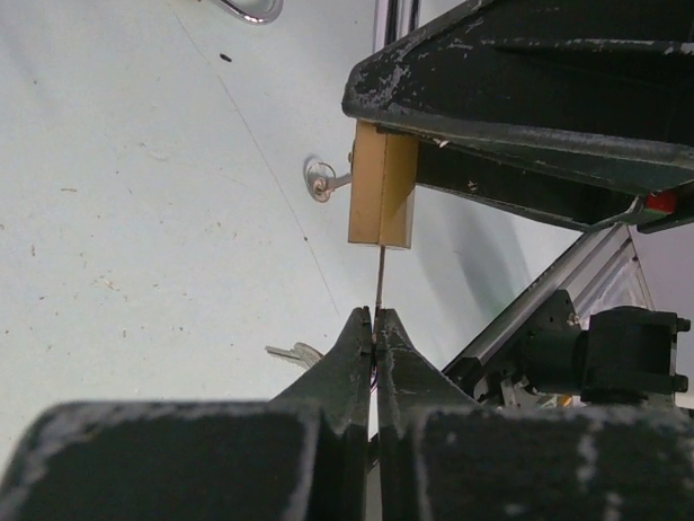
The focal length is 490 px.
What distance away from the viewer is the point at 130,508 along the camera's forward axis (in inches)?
1.23

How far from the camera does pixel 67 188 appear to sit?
0.897 ft

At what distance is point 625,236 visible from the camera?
654 mm

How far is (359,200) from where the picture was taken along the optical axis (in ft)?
0.41

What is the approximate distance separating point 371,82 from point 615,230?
25.05 inches

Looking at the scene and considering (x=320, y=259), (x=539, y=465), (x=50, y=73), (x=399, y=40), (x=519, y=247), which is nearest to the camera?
(x=539, y=465)

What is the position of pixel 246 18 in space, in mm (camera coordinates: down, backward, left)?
(-171, -347, 71)

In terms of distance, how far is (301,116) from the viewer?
14.46 inches

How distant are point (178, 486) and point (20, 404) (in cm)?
27.1

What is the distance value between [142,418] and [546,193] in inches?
6.33

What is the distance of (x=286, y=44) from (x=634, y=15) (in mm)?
306

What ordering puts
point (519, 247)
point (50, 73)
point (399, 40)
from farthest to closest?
point (519, 247)
point (50, 73)
point (399, 40)

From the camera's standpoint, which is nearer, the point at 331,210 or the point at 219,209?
the point at 219,209

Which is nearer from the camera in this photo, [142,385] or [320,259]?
[142,385]

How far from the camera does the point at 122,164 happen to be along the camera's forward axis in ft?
0.95

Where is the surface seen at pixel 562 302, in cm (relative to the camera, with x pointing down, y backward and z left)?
(4.7, -52.5, -24.2)

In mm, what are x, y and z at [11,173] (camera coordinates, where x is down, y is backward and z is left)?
(-45, -260, 171)

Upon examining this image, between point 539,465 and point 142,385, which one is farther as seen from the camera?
point 142,385

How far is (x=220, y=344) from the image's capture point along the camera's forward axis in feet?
1.02

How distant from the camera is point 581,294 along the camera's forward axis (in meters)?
0.56

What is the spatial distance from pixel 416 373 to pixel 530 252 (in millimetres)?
471

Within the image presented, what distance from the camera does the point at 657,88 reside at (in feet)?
0.32

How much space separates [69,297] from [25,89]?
0.11 meters
